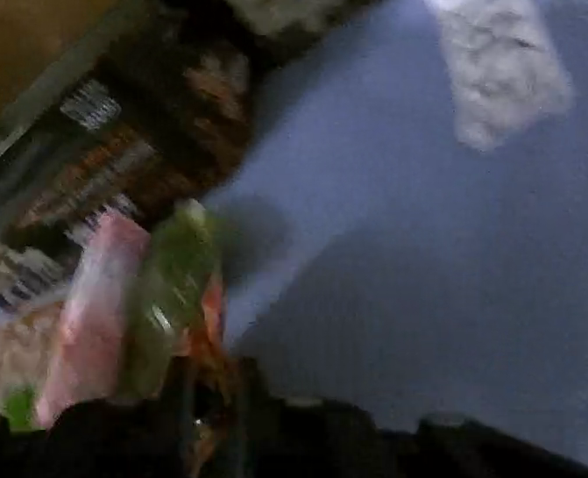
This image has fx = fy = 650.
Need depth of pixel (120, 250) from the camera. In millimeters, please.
279 mm

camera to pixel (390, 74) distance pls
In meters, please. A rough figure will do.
0.25 m

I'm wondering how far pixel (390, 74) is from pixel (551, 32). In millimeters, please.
75 mm

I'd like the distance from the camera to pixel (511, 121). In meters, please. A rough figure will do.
0.18 m

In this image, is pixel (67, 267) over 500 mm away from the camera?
no

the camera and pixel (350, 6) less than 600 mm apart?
yes

